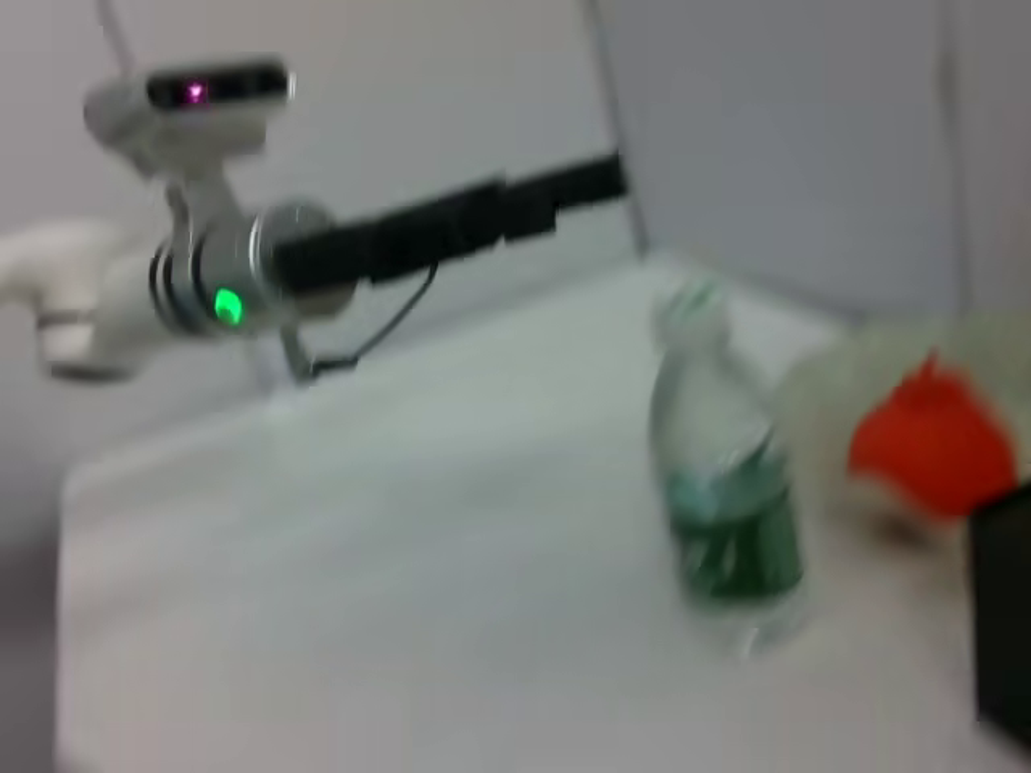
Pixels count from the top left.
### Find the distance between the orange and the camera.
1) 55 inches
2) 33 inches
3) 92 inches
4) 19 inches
4)

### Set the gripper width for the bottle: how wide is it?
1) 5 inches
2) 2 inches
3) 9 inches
2)

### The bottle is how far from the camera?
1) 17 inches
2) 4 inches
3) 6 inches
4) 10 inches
1)

